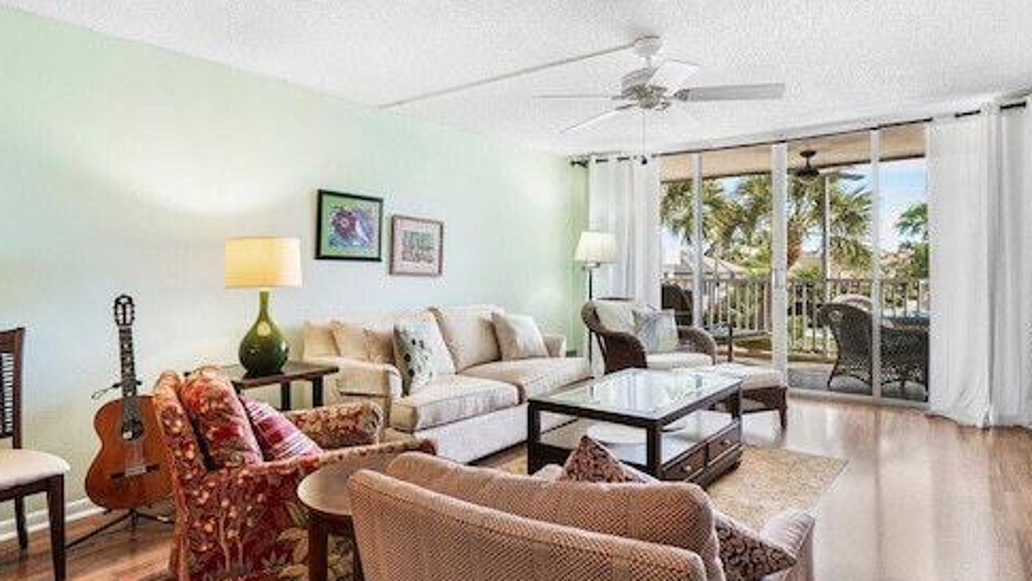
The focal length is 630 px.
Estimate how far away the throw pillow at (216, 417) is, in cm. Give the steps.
Edges: (197, 367), (241, 467)
Real size ≈ 32.1 cm
Apparent size = √((241 - 197)² + (467 - 367)²) = 109 px
Distance = focal length × real size / apparent size = 630 × 32.1 / 109 = 185.5 cm
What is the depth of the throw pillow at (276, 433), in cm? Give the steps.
Edges: (239, 397), (306, 457)
Real size ≈ 28.7 cm
Apparent size = √((306 - 239)² + (457 - 397)²) = 90 px
Distance = focal length × real size / apparent size = 630 × 28.7 / 90 = 200.9 cm
